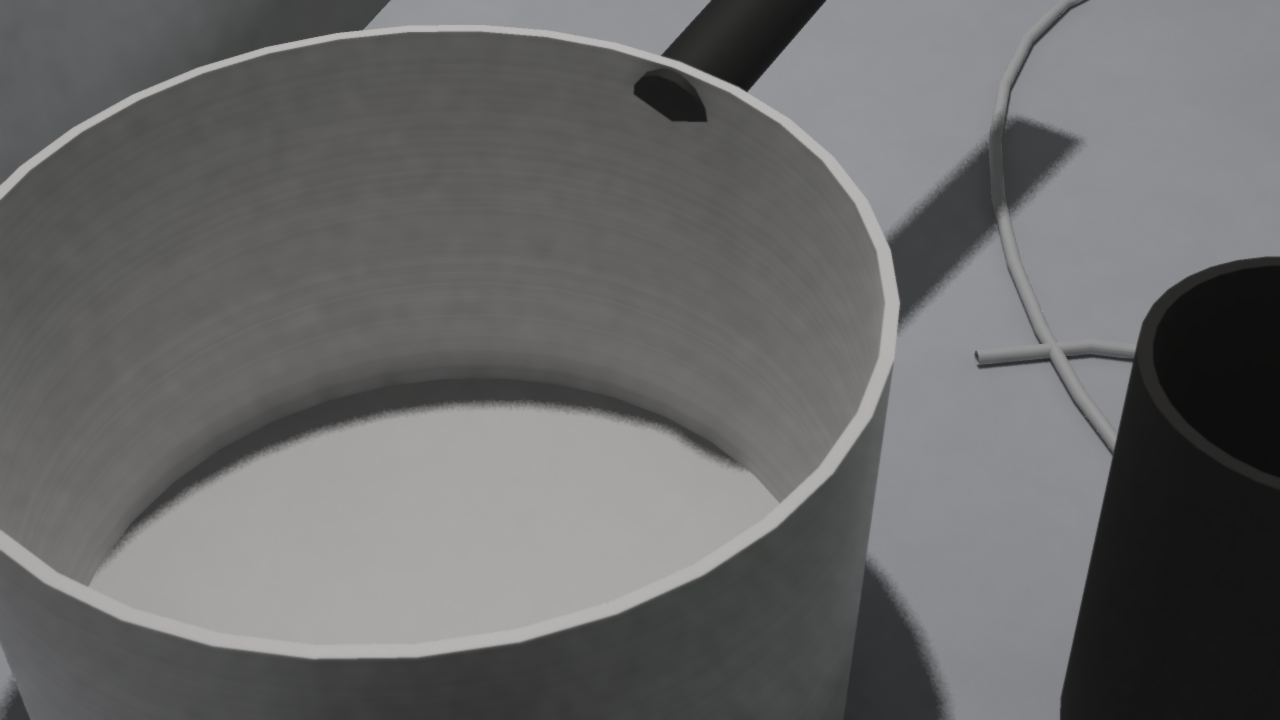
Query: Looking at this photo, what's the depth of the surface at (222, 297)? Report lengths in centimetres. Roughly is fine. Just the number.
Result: 49
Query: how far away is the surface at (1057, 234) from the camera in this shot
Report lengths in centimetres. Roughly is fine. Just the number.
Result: 59
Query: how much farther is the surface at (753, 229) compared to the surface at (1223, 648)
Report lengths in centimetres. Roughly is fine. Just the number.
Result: 8
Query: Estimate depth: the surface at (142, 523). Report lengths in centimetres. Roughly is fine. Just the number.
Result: 50
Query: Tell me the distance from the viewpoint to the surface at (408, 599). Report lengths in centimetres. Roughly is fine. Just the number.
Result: 48
